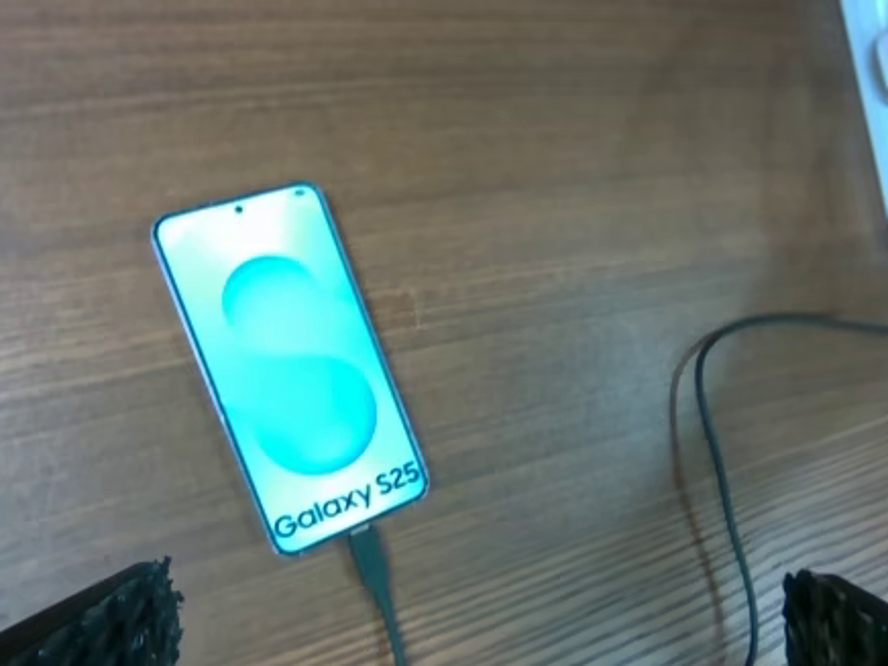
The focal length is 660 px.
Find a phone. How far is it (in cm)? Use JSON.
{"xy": [247, 251], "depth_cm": 27.0}
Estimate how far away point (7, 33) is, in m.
0.249
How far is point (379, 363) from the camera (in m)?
0.287
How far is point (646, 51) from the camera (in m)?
0.369
